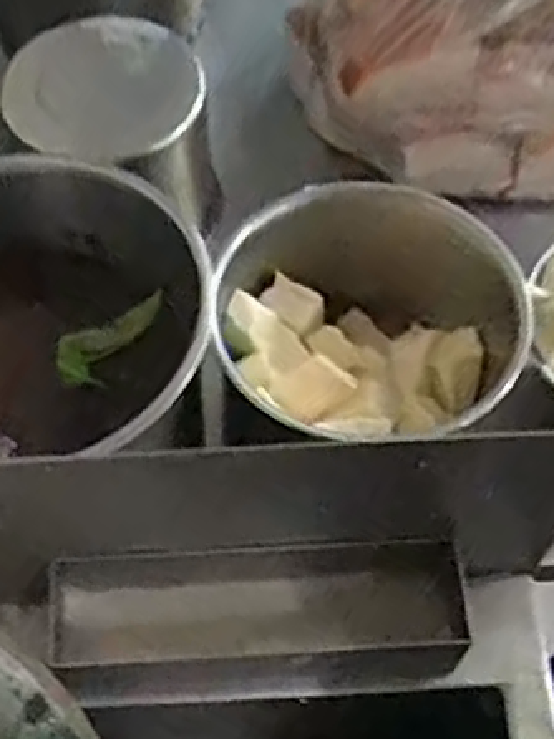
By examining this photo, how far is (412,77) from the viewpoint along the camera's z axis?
644 millimetres

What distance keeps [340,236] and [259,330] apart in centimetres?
6.9

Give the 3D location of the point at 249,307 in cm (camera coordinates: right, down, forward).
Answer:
(-1.5, -3.1, 54.7)

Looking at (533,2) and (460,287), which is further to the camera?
(533,2)

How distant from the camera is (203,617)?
20.54 inches

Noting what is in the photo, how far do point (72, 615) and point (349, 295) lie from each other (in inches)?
9.68

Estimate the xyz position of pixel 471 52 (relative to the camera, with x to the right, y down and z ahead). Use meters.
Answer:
(0.105, -0.171, 0.615)

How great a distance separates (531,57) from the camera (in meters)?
0.620

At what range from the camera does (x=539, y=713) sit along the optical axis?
1.647 feet

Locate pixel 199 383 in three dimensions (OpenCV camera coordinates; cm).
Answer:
(-4.2, 0.8, 55.7)

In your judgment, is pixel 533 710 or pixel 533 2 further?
pixel 533 2

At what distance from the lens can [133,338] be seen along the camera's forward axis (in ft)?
1.826

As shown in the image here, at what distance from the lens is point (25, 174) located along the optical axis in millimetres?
549

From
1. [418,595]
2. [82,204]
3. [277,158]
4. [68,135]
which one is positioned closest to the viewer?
[418,595]

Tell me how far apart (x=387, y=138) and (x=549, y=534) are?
0.273 meters

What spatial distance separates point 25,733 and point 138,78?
0.389 meters

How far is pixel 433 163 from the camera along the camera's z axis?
693 mm

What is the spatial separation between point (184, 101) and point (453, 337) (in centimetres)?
21.0

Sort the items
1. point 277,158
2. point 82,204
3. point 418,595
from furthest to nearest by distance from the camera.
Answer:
point 277,158
point 82,204
point 418,595

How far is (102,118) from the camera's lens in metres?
0.623

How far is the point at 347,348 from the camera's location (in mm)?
578

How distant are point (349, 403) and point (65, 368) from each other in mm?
151
